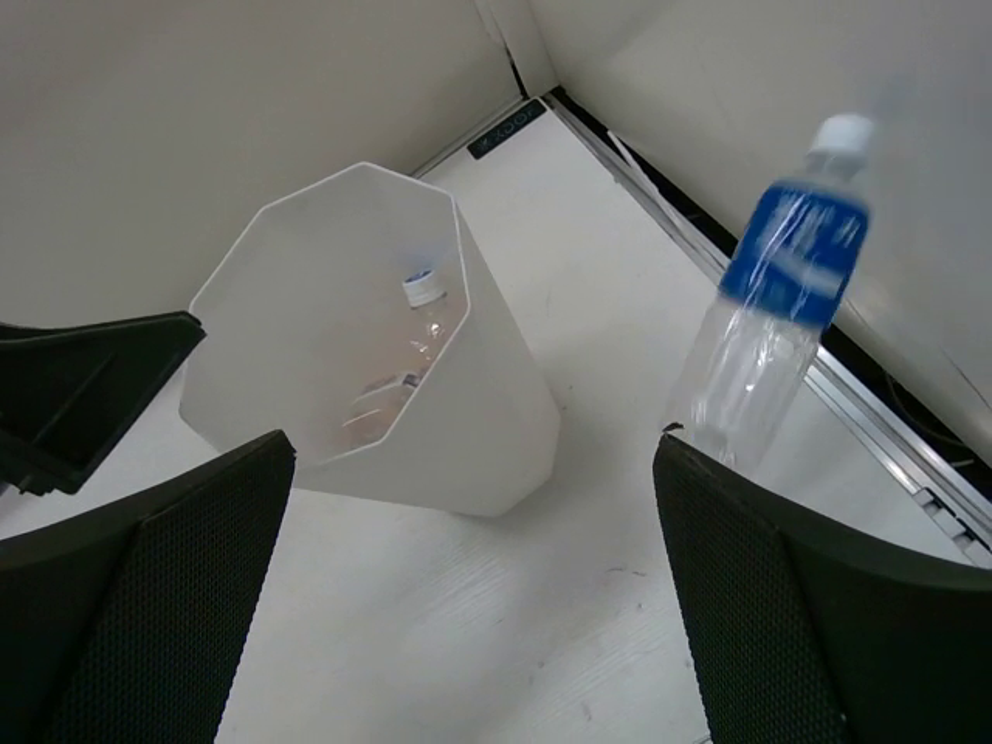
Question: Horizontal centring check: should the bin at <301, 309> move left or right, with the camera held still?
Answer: right

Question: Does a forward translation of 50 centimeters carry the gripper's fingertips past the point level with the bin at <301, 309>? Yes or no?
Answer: yes

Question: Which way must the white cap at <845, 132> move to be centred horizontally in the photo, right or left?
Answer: left

